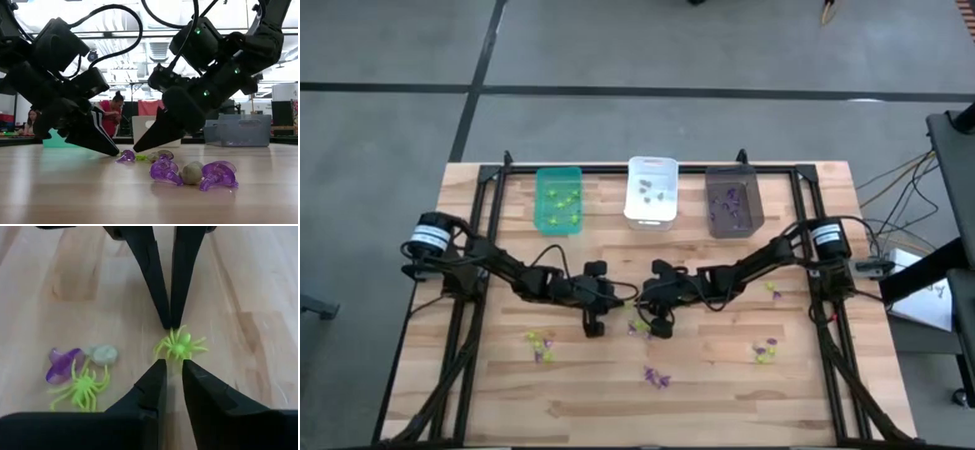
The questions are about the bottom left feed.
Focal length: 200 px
the yellow-green spider at x=179, y=345 alignment move from the gripper axis:
0.2 cm to the right, 0.7 cm up
TCP approach offset of the yellow-green spider at x=179, y=345:
1.8 cm
